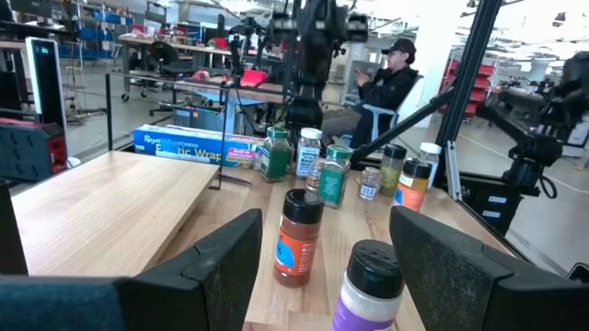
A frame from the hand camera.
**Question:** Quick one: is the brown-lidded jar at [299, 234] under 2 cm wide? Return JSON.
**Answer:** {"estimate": false}

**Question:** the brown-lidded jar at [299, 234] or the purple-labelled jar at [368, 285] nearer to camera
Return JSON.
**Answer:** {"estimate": "purple-labelled jar"}

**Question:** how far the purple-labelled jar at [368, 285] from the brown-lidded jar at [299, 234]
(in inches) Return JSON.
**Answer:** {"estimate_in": 4.6}

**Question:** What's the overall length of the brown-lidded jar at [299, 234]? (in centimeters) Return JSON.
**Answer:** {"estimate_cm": 10.2}

